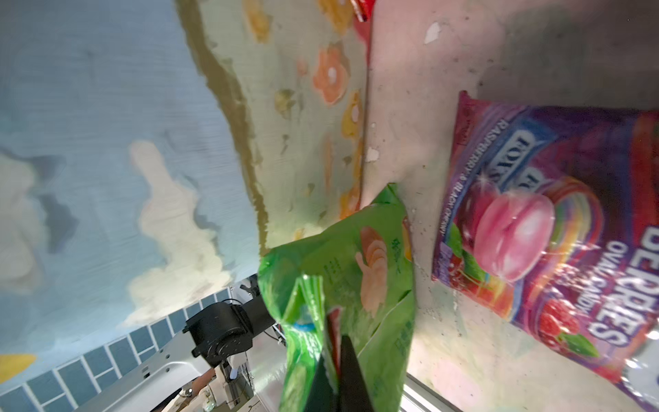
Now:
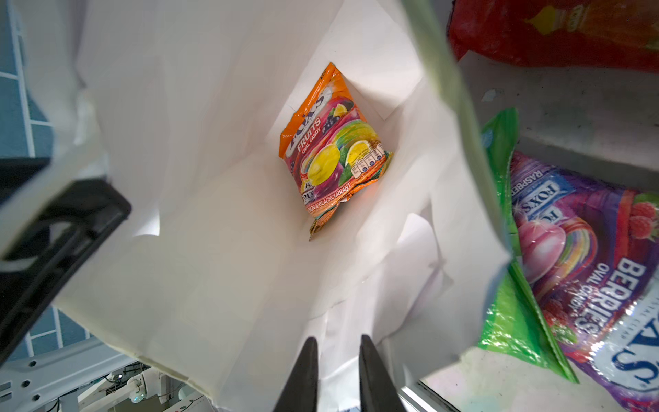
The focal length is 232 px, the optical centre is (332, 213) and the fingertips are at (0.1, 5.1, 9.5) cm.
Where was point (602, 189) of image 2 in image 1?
[600, 124]
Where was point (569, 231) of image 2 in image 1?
[558, 200]
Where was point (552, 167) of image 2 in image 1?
[521, 109]
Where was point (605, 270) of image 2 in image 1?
[620, 251]
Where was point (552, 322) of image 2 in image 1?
[558, 329]
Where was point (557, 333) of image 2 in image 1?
[569, 344]
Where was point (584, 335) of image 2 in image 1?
[607, 347]
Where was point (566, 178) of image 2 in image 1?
[542, 121]
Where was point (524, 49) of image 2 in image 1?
out of view
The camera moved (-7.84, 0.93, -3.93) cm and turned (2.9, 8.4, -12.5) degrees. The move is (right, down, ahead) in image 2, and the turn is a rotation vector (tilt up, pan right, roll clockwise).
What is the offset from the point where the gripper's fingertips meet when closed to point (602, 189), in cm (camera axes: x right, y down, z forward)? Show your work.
Same point in image 1: (600, 124)
Lens distortion: small
With the camera's turn undone = (600, 124) rotated by (-2.9, -8.4, 12.5) degrees = (539, 196)
Disparity in x = 539 - 602 = -63 px
Pixels from centre = 539 - 332 = 207 px
Depth = (focal length * move right - pixels from centre * move ahead) / disparity = (232 * (-7.84) - 207 * (-3.93)) / (-63) = (-1818.88 - (-813.51)) / (-63) = -1005.37 / (-63) = 16.0 cm
Right of the camera = (x - centre x) * depth / focal length = (602 - 332) * 16.0 / 232 = 18.6 cm
Down from the camera = (y - centre y) * depth / focal length = (189 - 213) * 16.0 / 232 = -1.7 cm
From the fingertips = (right, down, depth) - fingertips = (18.6, -1.7, 16.0) - (0.1, 5.1, 9.5) = (18.5, -6.8, 6.5) cm
Between the fingers? no
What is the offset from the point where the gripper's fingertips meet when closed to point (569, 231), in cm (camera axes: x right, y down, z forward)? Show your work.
Same point in image 1: (558, 200)
Lens distortion: small
With the camera's turn undone = (558, 200) rotated by (-2.9, -8.4, 12.5) degrees = (497, 253)
Disparity in x = 497 - 569 = -72 px
Pixels from centre = 497 - 332 = 165 px
Depth = (focal length * move right - pixels from centre * move ahead) / disparity = (232 * (-7.84) - 165 * (-3.93)) / (-72) = (-1818.88 - (-648.45)) / (-72) = -1170.43 / (-72) = 16.3 cm
Right of the camera = (x - centre x) * depth / focal length = (569 - 332) * 16.3 / 232 = 16.7 cm
Down from the camera = (y - centre y) * depth / focal length = (231 - 213) * 16.3 / 232 = 1.3 cm
From the fingertips = (right, down, depth) - fingertips = (16.7, 1.3, 16.3) - (0.1, 5.1, 9.5) = (16.6, -3.8, 6.8) cm
Between the fingers? no
